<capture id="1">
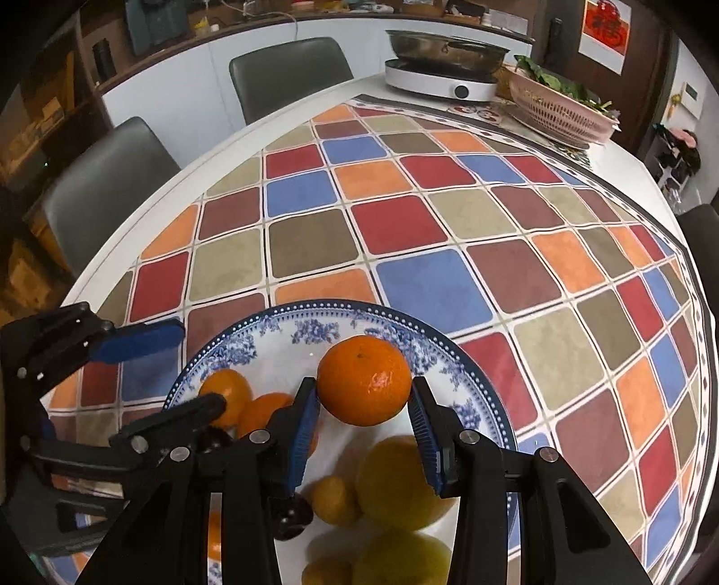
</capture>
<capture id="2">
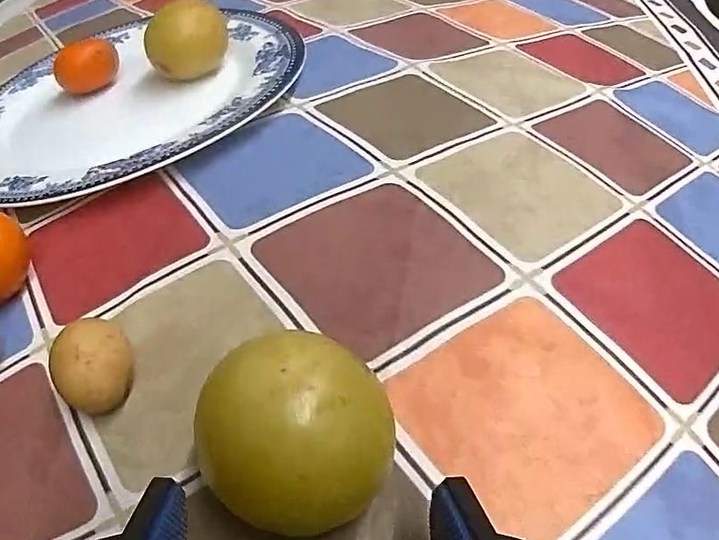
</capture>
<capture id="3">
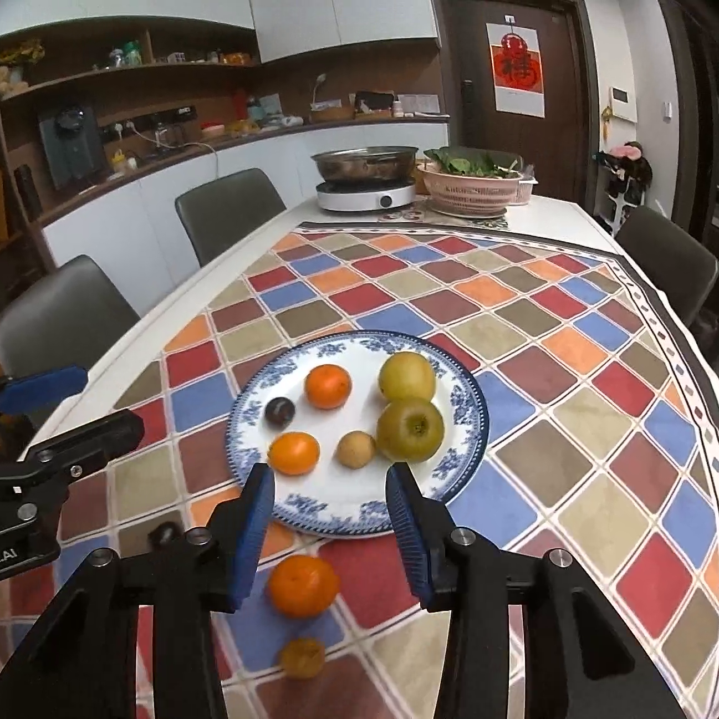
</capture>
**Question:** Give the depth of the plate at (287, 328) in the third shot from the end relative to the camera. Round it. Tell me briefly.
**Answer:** That's 7 inches.

